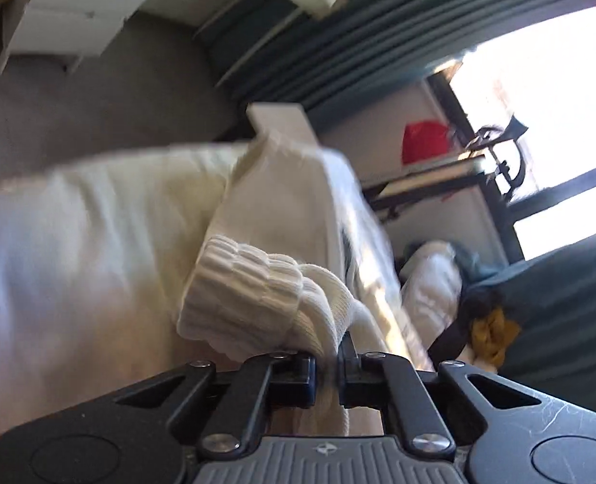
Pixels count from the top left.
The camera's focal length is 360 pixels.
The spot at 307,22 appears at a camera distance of 1503 millimetres.
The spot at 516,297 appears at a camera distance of 1390 millimetres.
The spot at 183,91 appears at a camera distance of 1431 millimetres.
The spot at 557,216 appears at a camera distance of 1473 millimetres.
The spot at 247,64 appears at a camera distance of 1621 millimetres.
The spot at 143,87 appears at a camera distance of 1225 millimetres.
